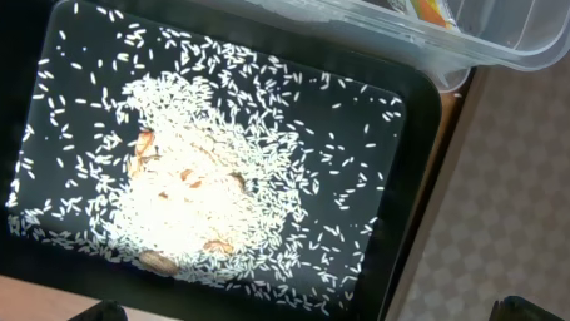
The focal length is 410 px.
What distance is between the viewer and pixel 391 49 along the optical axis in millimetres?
239

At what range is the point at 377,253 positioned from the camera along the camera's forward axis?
0.923 feet

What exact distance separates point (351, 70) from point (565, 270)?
0.714 ft

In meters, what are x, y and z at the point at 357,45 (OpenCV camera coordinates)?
(0.045, -0.070, 0.249)

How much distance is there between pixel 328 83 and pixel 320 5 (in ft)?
0.33

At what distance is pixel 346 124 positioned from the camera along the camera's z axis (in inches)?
11.14

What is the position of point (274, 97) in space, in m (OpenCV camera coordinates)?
(-0.006, -0.043, 0.282)

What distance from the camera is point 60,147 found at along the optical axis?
0.29m

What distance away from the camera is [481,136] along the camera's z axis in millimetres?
282

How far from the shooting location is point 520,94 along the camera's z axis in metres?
0.28

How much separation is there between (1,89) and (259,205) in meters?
0.18

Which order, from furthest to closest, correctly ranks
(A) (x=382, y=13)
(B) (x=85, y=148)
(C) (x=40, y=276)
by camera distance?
(B) (x=85, y=148) > (C) (x=40, y=276) > (A) (x=382, y=13)

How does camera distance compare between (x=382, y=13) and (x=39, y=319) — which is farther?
(x=39, y=319)

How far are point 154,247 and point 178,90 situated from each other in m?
0.11

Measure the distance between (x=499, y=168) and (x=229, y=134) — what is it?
0.633 ft

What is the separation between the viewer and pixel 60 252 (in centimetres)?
28.9

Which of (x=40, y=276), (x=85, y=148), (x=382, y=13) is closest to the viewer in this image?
(x=382, y=13)

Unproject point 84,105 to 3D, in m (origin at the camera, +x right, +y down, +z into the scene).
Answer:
(-0.135, -0.037, 0.284)

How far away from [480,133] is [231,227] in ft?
0.62

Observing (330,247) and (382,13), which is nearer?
(382,13)

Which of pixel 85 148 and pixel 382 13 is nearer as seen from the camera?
pixel 382 13

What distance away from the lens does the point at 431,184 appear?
0.29 metres

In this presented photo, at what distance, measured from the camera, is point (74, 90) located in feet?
0.93
